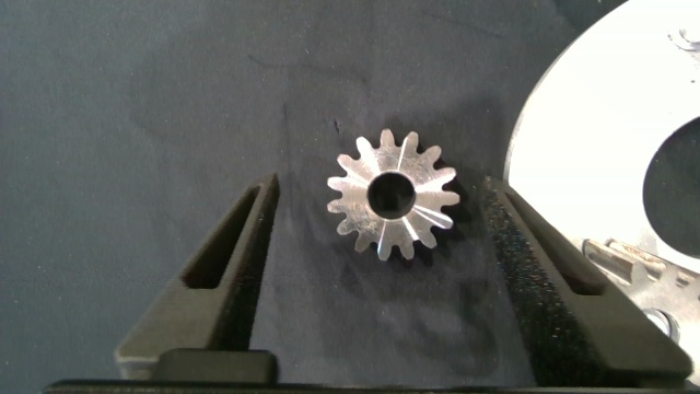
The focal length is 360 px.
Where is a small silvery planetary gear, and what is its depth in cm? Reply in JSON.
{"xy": [395, 197], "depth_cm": 12.7}
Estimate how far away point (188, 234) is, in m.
0.150
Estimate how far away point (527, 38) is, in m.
0.124
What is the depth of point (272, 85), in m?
0.137
